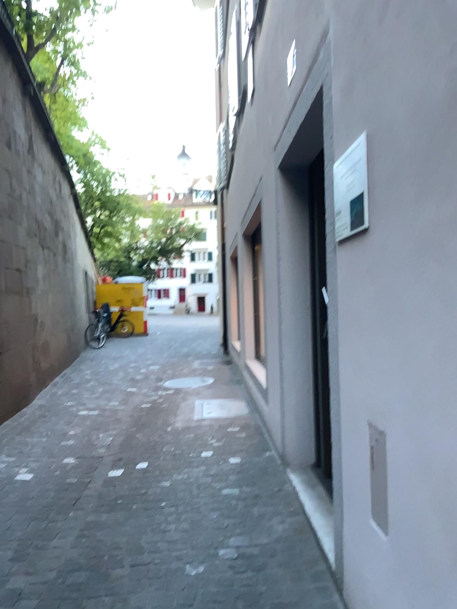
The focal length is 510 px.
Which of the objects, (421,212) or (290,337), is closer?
(421,212)

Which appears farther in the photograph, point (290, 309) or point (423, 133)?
point (290, 309)

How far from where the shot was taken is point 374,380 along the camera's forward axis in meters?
1.53

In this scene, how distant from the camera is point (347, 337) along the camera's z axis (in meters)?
1.80

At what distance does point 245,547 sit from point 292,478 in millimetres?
939

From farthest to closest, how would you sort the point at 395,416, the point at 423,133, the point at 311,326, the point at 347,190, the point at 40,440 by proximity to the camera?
the point at 40,440
the point at 311,326
the point at 347,190
the point at 395,416
the point at 423,133

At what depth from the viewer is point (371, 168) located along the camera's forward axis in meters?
1.51

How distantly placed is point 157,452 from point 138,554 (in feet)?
5.42

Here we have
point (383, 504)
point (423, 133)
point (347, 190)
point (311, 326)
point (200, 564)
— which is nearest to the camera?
point (423, 133)

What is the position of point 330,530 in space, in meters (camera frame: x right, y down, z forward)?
(0.43, 0.98, 2.14)

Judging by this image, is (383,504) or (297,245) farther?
(297,245)

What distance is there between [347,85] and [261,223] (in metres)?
2.40

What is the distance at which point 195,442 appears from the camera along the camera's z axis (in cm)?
440

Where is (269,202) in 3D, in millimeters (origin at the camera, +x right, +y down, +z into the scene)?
(312, -720, 3832)

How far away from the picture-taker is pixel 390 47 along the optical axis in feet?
4.35

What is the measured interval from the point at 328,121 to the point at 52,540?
2522 mm

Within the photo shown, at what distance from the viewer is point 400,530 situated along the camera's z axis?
1.33 metres

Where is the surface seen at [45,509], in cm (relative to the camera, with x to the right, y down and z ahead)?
(-113, 131, 315)

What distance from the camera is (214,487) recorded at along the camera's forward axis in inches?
132

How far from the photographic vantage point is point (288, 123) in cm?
261

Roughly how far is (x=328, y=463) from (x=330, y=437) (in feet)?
3.22

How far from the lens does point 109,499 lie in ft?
10.7

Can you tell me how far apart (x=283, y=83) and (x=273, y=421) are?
8.00 feet
